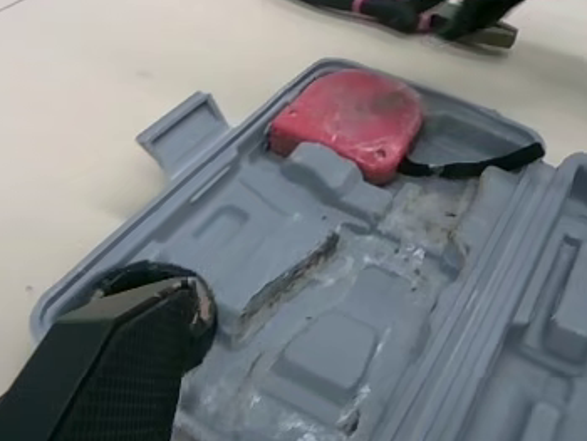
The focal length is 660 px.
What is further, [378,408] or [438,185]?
[438,185]

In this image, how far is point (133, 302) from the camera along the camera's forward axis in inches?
3.44

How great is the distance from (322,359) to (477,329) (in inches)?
2.13

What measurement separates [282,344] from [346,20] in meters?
0.253

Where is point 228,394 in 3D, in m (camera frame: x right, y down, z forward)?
(-0.021, 0.057, 0.217)

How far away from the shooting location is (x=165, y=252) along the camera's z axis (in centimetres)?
25.3

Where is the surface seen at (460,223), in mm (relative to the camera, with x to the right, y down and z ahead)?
(68, 1, 269)

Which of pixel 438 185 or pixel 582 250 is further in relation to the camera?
pixel 438 185

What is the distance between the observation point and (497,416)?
0.203 m

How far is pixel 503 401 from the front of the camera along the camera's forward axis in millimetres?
207

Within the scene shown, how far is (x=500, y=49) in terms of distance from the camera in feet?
1.317

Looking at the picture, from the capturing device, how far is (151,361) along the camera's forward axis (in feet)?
0.283

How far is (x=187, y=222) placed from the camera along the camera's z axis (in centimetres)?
26.5

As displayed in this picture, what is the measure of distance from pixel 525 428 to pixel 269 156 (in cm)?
15.9

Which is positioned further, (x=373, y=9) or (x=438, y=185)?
(x=373, y=9)

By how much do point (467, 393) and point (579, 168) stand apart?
134 mm

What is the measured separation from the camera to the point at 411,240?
26.8 centimetres

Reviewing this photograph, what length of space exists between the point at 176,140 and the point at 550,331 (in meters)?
0.163

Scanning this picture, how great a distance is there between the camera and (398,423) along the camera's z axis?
0.198 meters

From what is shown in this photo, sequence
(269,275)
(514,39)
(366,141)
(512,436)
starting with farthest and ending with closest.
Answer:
(514,39)
(366,141)
(269,275)
(512,436)

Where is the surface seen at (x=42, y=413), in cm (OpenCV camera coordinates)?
(-2.4, 1.9, 6.6)

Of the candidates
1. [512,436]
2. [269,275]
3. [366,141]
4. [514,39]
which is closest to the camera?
[512,436]
